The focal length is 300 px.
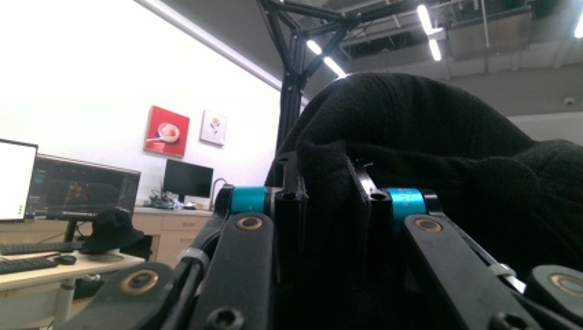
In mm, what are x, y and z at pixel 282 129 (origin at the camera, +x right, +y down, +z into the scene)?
(-49, -185, 1582)

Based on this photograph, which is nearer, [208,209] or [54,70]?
[54,70]

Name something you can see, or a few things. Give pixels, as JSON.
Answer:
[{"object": "black fabric", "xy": [440, 158]}]

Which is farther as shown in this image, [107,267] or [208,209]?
[208,209]

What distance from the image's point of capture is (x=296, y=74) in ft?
5.44

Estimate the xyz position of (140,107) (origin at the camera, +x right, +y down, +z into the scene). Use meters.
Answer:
(-1.631, -0.616, 3.212)

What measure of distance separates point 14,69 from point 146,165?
4.404 feet

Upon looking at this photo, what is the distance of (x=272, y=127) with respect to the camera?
5.07 m

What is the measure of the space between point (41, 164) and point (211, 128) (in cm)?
254.5

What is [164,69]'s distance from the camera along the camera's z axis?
11.234ft

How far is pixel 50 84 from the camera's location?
8.282 ft

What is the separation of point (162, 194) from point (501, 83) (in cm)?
549.5

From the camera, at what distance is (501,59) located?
15.605 feet

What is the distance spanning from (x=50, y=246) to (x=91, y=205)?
0.27 metres

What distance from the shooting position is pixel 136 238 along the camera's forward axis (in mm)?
1532

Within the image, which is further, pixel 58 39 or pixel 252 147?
pixel 252 147

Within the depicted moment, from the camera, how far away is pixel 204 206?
3.57 meters

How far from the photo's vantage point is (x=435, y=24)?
14.028 ft
